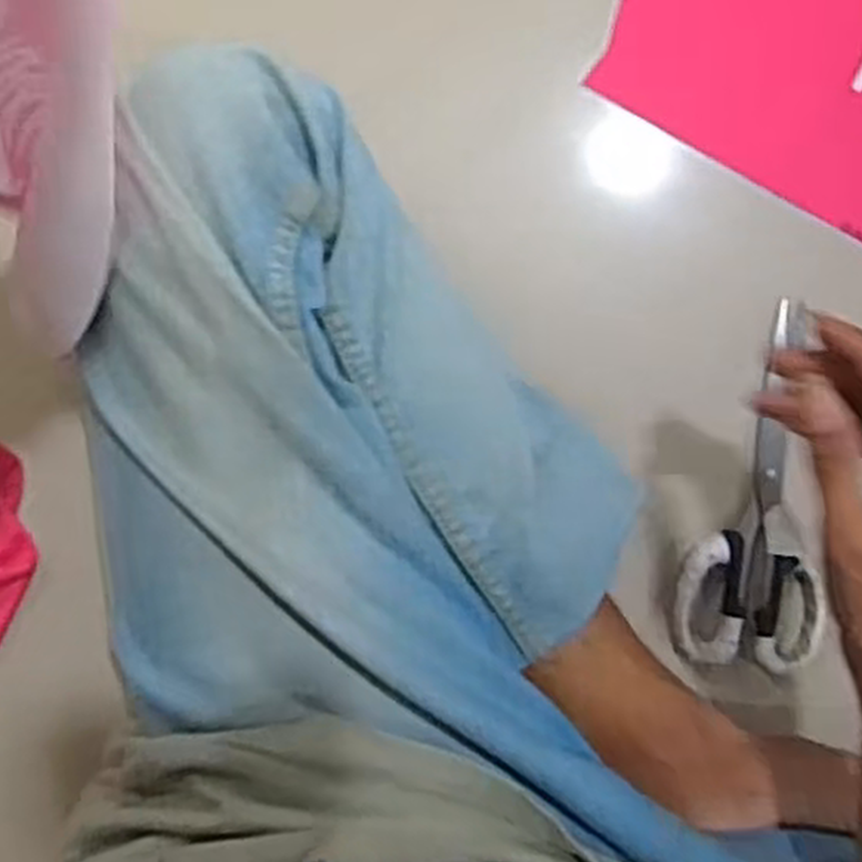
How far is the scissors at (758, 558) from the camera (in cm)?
59.9
